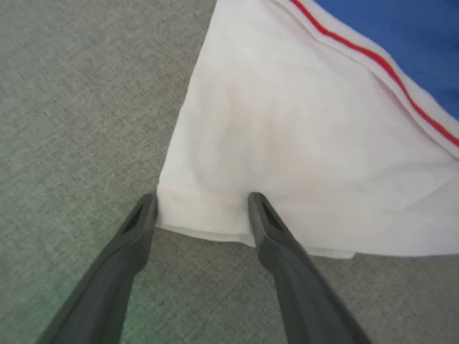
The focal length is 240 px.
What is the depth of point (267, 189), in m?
0.10
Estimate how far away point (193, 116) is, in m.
0.11
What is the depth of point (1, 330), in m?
0.08
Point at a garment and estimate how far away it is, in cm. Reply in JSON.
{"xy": [301, 130], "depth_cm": 11.1}
